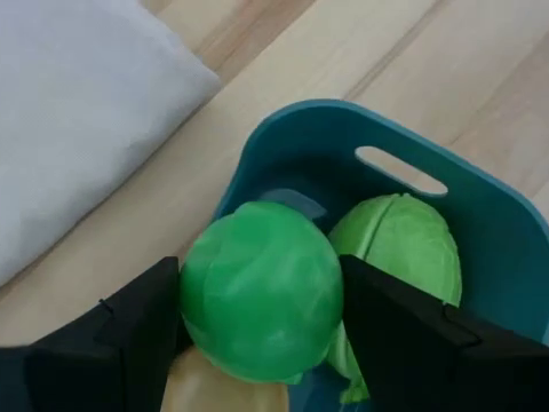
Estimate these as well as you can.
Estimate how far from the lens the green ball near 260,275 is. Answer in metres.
0.080m
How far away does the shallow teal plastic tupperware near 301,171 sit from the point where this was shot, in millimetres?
148mm
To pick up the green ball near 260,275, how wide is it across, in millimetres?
38mm
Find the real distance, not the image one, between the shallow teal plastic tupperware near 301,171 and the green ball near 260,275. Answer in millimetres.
77mm
